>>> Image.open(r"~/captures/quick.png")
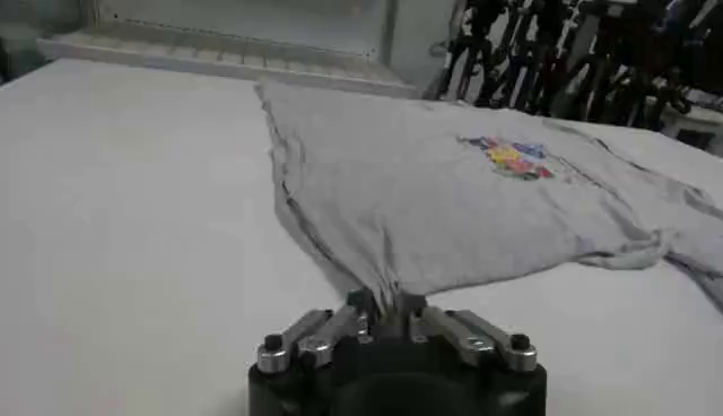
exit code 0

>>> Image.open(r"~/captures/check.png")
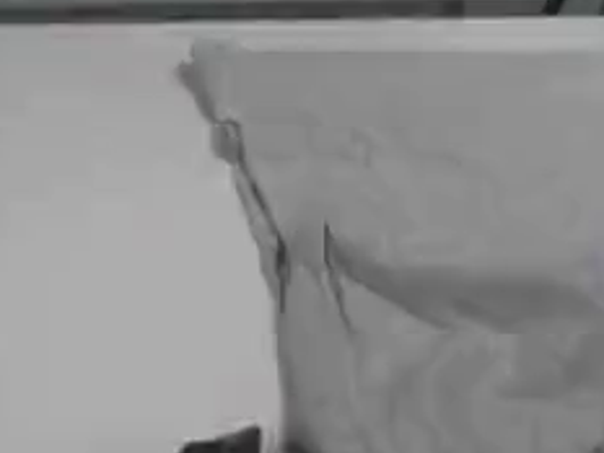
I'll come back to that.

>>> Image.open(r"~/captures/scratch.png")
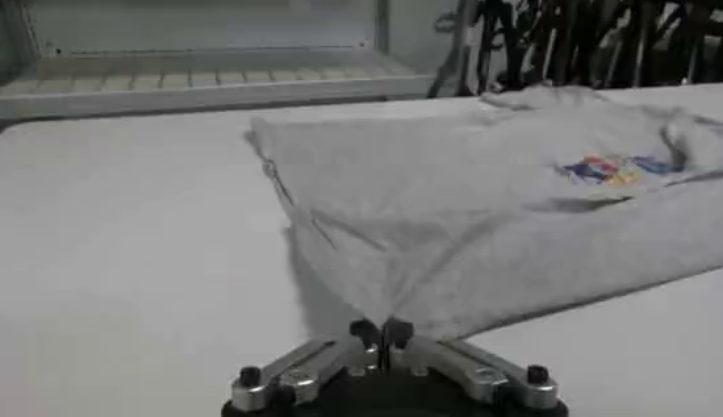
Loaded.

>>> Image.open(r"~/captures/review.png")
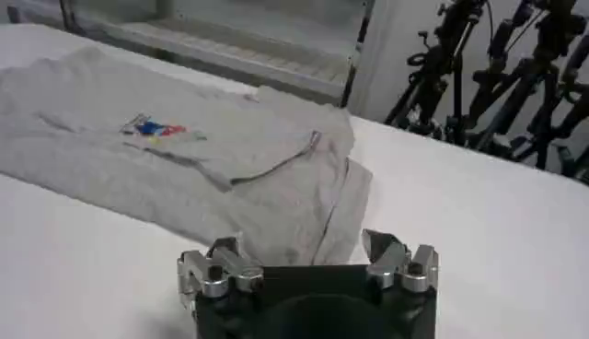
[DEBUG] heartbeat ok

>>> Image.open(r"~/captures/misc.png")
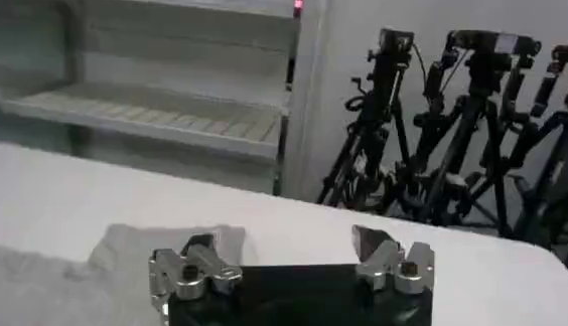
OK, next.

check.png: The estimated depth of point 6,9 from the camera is 936 millimeters.
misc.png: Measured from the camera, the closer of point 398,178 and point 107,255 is point 107,255.
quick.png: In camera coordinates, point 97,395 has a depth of 186 millimeters.
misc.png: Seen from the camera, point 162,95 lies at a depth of 1284 millimeters.
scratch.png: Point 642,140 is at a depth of 507 millimeters.
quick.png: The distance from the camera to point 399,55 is 1440 millimeters.
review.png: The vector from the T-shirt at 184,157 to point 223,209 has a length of 99 millimeters.
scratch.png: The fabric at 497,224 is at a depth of 315 millimeters.
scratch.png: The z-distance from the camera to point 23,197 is 337 millimeters.
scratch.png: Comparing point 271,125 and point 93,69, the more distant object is point 93,69.
